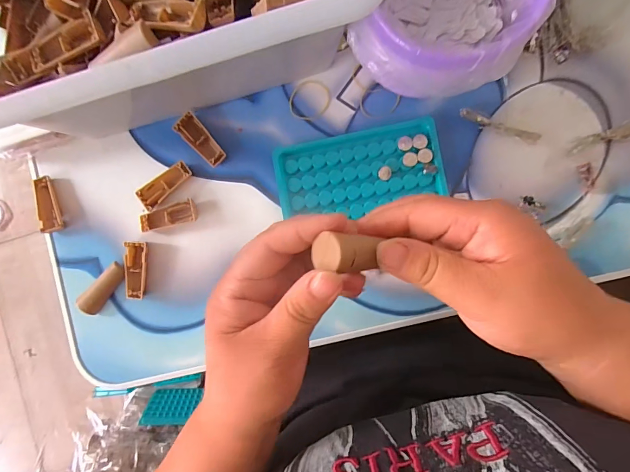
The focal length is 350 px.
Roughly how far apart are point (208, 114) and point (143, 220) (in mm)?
106

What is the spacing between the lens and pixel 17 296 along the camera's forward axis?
852 mm

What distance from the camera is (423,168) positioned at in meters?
0.292

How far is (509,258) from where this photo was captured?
0.172 metres

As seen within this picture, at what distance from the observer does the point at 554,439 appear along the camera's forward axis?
0.574ft

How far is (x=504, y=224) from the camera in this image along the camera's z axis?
173 millimetres

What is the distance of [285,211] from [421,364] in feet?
0.531

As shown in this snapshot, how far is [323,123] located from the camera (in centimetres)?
30.0

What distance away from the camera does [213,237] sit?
0.980ft

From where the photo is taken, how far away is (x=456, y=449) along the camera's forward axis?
7.28 inches

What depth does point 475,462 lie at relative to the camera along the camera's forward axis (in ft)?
0.571

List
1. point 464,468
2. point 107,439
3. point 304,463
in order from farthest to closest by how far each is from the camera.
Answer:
point 107,439
point 304,463
point 464,468

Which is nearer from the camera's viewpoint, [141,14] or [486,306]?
[486,306]

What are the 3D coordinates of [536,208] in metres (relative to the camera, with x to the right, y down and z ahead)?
(0.168, -0.021, 0.286)

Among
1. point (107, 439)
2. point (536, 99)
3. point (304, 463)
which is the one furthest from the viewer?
point (107, 439)

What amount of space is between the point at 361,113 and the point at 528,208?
0.148m

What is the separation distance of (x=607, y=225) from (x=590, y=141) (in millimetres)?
67

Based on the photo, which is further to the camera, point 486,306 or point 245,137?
point 245,137

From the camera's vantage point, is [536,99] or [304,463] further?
[536,99]

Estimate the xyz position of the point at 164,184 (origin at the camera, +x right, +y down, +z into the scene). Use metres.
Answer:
(-0.130, -0.045, 0.294)

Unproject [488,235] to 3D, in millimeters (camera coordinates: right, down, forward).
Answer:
(82, -1, 176)

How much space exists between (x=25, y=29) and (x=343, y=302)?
0.318m

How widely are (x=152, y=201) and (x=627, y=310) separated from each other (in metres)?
0.313
